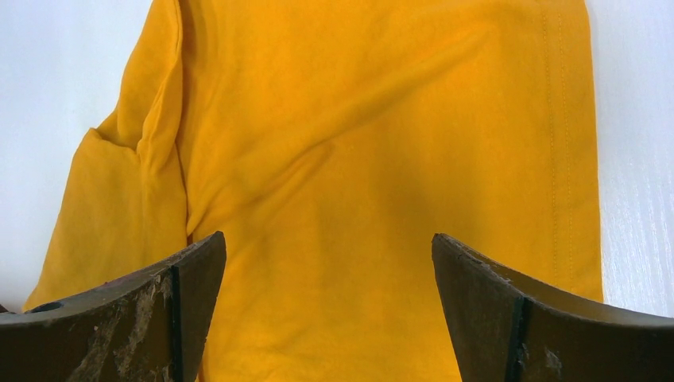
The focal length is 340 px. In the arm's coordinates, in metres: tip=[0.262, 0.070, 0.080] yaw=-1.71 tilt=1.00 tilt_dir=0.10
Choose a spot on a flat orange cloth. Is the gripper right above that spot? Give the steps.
Flat orange cloth: pixel (358, 119)
Where the gripper would land: (367, 235)
Offset right in the image ≈ -0.006 m
Offset up in the image ≈ 0.072 m
Image right, in the arm's axes = (cos(yaw), sin(yaw)) = (cos(-1.71), sin(-1.71)) = (-0.139, -0.990)
Image up, in the arm's axes = (-sin(yaw), cos(yaw)) = (0.990, -0.139)
Move = offset right · image right + offset up · image up = -0.006 · (-0.139, -0.990) + 0.072 · (0.990, -0.139) = (0.072, -0.004) m
Target = tip + move = (0.262, 0.070) + (0.072, -0.004) = (0.334, 0.066) m
Length of the move = √(0.072² + (-0.004)²) = 0.072 m
Lined up (within 0.02 m)? 0.072 ≥ 0.02, so no
